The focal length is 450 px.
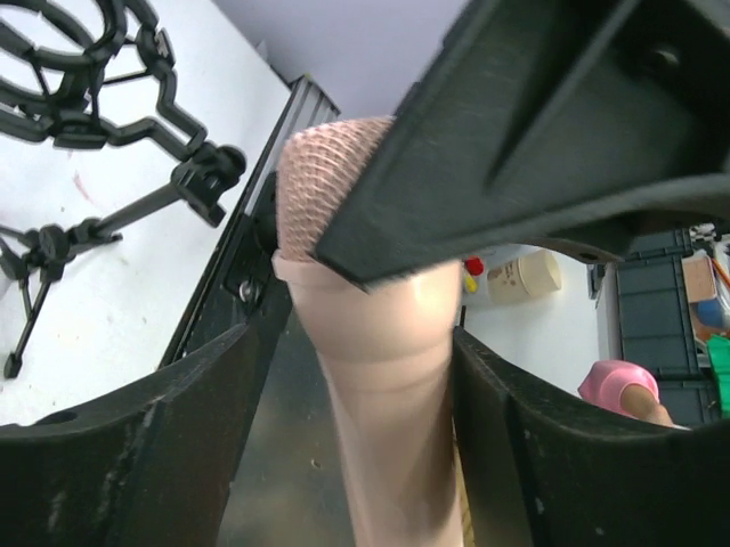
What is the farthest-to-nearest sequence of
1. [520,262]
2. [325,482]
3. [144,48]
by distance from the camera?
[520,262], [325,482], [144,48]

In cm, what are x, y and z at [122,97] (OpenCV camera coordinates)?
(-27.3, -20.2, 49.2)

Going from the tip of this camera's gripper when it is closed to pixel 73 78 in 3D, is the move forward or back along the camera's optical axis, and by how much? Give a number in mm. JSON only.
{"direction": "forward", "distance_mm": 23}

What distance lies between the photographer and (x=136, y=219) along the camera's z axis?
26.7 cm

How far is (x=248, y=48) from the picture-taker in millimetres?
655

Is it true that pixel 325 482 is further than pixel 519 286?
No

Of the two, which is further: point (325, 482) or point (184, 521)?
point (325, 482)

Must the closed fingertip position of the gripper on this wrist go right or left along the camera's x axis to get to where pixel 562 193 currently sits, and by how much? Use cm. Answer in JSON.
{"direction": "right", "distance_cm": 4.8}

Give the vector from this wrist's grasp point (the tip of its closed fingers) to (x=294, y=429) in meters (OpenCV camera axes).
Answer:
(-0.095, 0.190, 0.471)

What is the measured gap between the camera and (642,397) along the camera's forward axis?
804mm

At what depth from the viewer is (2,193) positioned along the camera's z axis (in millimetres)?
393

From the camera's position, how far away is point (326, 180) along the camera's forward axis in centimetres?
9.5

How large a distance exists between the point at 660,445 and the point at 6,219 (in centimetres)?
49.9

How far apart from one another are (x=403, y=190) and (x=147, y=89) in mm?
546

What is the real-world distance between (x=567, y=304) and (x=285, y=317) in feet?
7.449

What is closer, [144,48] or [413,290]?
[413,290]

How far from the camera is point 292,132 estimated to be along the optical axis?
707 millimetres

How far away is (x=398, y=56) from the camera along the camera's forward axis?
68.6 cm

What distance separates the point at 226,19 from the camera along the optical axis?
630mm

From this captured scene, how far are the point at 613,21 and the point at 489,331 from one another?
2.848 meters

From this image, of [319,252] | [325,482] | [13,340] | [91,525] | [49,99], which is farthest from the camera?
[325,482]

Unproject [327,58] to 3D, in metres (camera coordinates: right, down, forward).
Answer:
(-0.064, -0.354, 0.713)

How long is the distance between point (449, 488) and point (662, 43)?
116 millimetres

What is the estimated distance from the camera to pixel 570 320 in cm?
246.6

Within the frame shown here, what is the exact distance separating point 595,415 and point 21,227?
1.590 ft

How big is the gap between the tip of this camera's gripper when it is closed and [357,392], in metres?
0.041

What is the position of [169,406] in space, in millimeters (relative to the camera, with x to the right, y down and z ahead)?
(-38, 24, 84)
